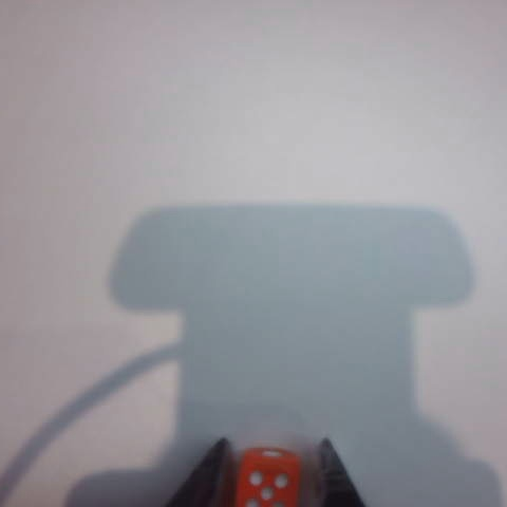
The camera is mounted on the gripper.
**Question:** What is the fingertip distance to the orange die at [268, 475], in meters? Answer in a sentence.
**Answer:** From the end effector fingertips to the orange die at [268, 475] it is 0.008 meters.

